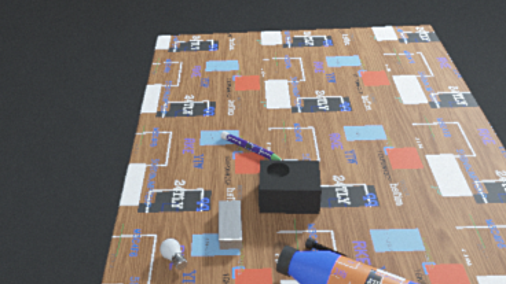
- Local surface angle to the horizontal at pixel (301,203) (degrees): 90°
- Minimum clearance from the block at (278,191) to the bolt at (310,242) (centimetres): 5 centimeters
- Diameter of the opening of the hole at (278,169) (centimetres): 3 centimeters
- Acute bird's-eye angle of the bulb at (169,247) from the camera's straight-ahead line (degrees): 33°
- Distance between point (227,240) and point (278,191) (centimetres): 8 centimeters
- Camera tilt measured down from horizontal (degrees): 37°
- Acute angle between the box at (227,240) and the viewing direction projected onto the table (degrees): 2°
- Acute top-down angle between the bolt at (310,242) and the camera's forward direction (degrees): 58°
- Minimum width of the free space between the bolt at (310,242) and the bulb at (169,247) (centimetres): 13 centimeters
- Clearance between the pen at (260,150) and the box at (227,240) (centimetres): 10 centimeters
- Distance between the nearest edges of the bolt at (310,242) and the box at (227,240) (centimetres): 7 centimeters
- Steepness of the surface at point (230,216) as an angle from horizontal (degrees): 0°
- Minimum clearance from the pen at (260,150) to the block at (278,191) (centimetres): 4 centimeters
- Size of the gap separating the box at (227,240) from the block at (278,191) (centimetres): 2 centimeters
